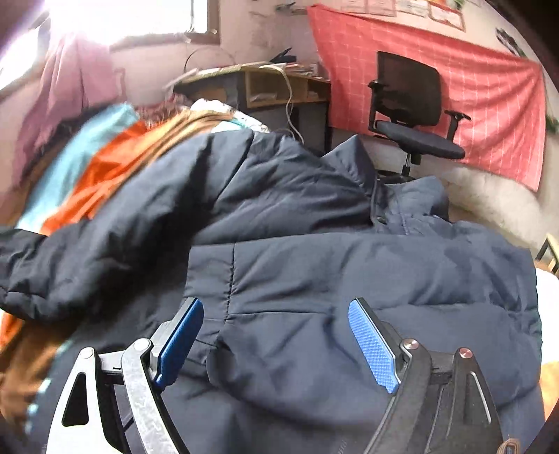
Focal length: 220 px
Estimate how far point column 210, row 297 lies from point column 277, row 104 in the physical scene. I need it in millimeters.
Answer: 810 mm
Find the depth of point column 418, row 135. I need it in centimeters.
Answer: 75.5 cm
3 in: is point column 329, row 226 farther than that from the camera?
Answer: Yes
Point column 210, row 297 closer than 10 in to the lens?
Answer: Yes
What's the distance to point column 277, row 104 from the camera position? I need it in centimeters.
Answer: 71.3 cm
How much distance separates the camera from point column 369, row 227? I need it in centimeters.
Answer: 22.6 cm
